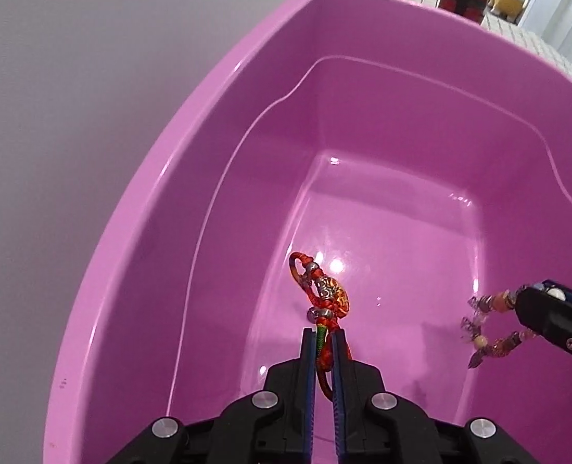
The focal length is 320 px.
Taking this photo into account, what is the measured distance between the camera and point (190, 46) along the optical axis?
197mm

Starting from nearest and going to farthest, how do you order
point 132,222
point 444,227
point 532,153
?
point 132,222
point 532,153
point 444,227

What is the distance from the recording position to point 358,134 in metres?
0.305

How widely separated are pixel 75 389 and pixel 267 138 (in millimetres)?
166

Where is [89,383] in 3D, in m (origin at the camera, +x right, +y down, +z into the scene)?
(-0.058, 0.041, 0.072)

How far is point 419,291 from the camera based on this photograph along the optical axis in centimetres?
26.7

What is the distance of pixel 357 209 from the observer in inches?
12.05

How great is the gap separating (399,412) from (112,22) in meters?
0.206

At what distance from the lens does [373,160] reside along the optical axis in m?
0.327

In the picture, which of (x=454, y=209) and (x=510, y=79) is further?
(x=454, y=209)

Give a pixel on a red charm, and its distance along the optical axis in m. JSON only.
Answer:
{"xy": [331, 298], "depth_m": 0.141}

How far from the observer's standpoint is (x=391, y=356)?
0.240m

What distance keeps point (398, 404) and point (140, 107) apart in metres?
0.207

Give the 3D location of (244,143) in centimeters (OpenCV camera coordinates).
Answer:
(-2.2, -4.6, 16.2)

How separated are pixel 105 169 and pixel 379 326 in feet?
0.781

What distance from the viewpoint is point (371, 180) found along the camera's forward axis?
32.3 centimetres

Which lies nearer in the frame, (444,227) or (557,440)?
(557,440)

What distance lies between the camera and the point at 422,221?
0.301m
